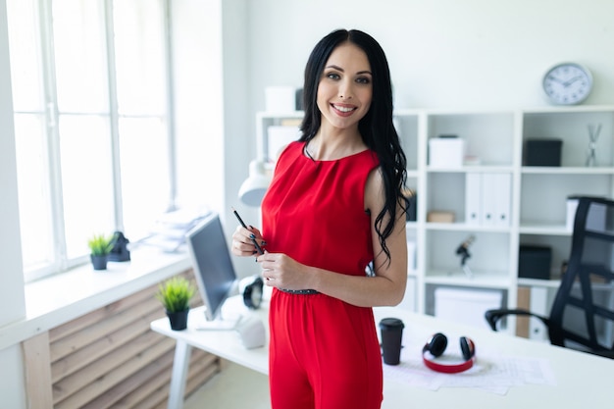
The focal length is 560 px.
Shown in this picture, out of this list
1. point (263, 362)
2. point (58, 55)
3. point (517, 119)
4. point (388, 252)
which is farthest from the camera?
point (517, 119)

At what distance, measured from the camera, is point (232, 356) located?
1979 mm

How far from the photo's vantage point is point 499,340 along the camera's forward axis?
6.89 feet

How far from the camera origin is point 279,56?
150 inches

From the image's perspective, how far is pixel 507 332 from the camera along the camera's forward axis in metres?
3.38

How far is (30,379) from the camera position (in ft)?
6.67

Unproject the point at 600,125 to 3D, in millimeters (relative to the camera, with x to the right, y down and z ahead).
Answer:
(1734, -469, 3318)

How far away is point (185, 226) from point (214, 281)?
1018 mm

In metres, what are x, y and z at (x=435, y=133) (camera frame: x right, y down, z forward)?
(0.83, -0.45, 3.60)

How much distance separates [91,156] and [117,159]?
17cm

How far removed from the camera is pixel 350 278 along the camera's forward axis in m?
1.41

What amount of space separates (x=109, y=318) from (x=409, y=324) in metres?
1.32

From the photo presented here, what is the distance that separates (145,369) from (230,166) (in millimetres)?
1361

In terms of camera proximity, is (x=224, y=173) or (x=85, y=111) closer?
(x=85, y=111)

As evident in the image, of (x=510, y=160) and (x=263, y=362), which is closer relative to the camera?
(x=263, y=362)

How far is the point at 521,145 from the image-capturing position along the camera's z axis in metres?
3.18

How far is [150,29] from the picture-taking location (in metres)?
3.30

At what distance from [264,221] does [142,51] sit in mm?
2074

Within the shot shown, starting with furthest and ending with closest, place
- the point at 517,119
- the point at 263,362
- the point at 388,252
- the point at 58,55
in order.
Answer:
the point at 517,119 > the point at 58,55 > the point at 263,362 > the point at 388,252

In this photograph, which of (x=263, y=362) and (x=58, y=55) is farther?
(x=58, y=55)

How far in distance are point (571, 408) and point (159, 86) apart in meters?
2.75

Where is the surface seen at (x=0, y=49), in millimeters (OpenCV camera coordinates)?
(-1037, -524, 1902)

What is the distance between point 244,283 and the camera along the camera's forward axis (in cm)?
248
